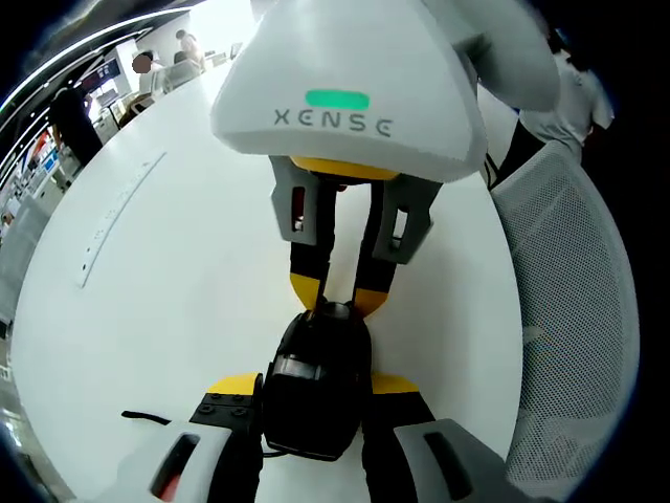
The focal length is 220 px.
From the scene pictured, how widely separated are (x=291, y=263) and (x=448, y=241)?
0.538ft

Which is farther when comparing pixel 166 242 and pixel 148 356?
pixel 166 242

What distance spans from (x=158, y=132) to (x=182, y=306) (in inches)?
23.62

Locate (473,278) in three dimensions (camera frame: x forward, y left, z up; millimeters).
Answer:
(184, -150, -13)

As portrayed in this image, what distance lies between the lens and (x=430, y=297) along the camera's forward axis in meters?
0.18

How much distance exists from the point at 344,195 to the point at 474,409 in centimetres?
25.4

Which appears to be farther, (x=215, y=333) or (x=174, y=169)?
(x=174, y=169)

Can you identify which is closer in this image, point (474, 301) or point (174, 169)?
point (474, 301)

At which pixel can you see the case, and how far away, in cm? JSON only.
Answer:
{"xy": [315, 383], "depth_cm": 7.7}

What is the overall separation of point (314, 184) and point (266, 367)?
0.14 m

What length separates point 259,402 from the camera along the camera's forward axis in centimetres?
7.7

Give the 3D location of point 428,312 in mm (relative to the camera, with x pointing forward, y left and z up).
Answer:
(174, -91, -41)

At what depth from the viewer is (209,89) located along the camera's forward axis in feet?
1.88

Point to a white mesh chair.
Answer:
[571, 263]

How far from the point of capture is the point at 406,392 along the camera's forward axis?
0.260 feet

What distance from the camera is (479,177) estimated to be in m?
0.25

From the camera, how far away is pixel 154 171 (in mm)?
312

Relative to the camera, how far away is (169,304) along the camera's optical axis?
0.620 ft

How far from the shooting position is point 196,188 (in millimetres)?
266
